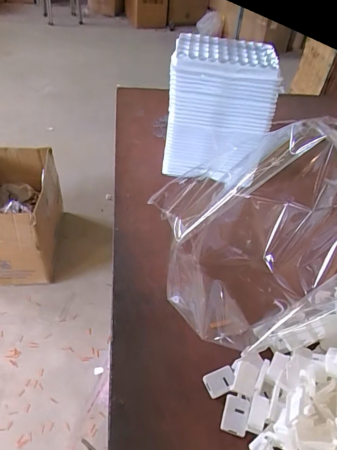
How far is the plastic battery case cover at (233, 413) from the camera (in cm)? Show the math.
Edge pixels: (240, 395), (232, 434)
True size ≈ 3.3 cm
Size in the image = sqrt((240 - 232)^2 + (434 - 395)^2) = 40 px
Focal length ≈ 350 px
Depth = focal length * true size / size in the image = 350 * 3.3 / 40 = 28.9 cm
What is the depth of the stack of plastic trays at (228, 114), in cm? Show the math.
Edge pixels: (217, 37), (217, 179)
True size ≈ 18.9 cm
Size in the image = 179 - 37 = 142 px
Depth = focal length * true size / size in the image = 350 * 18.9 / 142 = 46.6 cm
